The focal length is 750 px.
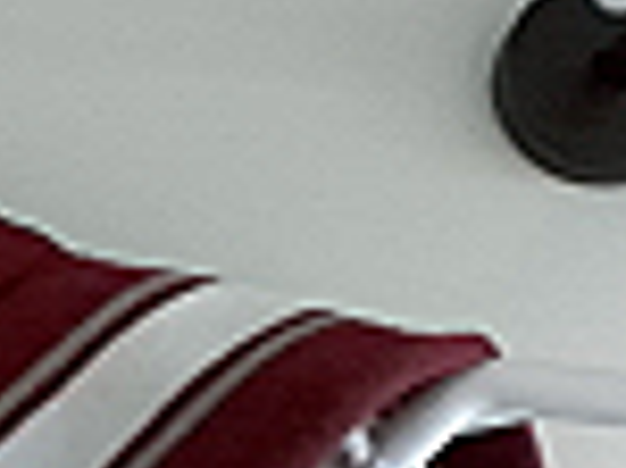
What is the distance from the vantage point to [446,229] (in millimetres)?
215

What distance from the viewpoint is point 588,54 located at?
22.6cm

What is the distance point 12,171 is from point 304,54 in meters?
0.090

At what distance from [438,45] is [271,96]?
0.052m

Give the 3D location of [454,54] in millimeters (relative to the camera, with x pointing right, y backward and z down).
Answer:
(41, -229, -52)

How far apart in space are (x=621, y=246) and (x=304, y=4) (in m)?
0.115

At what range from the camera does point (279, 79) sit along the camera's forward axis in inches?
8.74

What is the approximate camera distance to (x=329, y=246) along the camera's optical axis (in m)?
0.211

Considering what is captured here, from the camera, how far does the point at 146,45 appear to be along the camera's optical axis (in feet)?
0.725

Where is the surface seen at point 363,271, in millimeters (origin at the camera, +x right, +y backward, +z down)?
(14, -210, 11)

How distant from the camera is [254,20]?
0.226 meters

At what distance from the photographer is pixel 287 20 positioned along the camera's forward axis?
8.92 inches

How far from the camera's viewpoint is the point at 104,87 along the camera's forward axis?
0.711 ft

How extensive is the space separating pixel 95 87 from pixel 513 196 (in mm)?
123

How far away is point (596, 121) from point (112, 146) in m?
0.138

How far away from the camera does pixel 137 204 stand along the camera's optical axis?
209mm

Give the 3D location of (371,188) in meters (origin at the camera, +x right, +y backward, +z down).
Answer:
(0.016, -0.216, -0.013)

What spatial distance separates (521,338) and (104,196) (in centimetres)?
12.3
